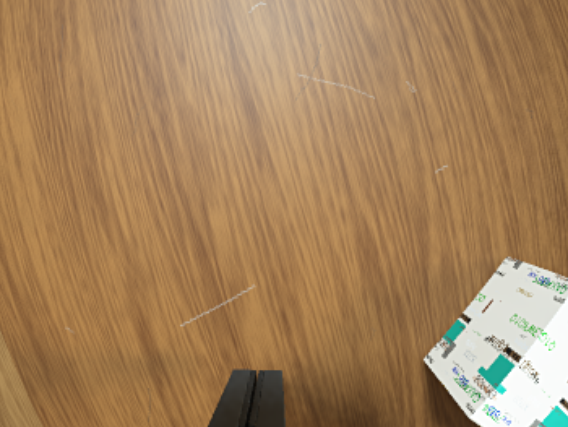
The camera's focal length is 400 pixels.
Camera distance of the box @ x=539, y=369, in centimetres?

~11.6 cm

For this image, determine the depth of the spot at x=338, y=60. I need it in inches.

~6.4 in

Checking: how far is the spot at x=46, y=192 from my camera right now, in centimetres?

~16.4 cm

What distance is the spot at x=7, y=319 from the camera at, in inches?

~6.6 in

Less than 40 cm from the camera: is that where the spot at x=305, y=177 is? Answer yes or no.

Yes

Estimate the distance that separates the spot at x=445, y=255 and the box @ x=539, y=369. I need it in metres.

~0.066 m

